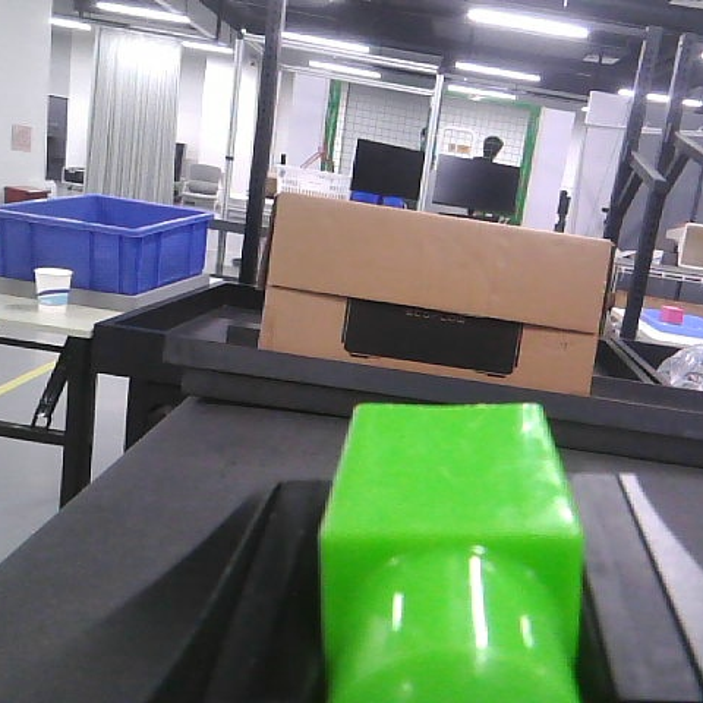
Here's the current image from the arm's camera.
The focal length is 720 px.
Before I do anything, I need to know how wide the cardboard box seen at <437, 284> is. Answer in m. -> Approx. 0.211 metres
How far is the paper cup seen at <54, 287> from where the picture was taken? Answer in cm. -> Approx. 139.2 centimetres
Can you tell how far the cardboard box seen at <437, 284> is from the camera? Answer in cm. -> Approx. 97.2 centimetres
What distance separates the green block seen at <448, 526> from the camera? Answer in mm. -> Approx. 81 millimetres
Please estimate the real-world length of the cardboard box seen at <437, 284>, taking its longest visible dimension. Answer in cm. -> Approx. 45.5 centimetres
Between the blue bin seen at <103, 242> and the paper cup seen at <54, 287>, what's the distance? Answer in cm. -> Approx. 12.9 centimetres
